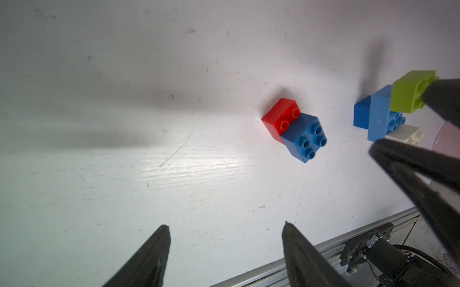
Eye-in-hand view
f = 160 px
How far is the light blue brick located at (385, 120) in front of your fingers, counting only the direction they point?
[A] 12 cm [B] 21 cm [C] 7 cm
A
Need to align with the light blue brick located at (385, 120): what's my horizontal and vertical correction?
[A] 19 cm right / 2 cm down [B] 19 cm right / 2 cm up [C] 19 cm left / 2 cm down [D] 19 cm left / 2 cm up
B
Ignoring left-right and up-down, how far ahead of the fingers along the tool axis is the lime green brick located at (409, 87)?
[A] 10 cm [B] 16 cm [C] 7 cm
A
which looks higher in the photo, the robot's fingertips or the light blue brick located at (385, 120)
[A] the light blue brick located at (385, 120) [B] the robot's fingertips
A
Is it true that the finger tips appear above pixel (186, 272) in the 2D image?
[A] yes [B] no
A
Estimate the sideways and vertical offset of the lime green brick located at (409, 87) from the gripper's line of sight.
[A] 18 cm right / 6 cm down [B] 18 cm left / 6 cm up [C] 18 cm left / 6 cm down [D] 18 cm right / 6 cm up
D
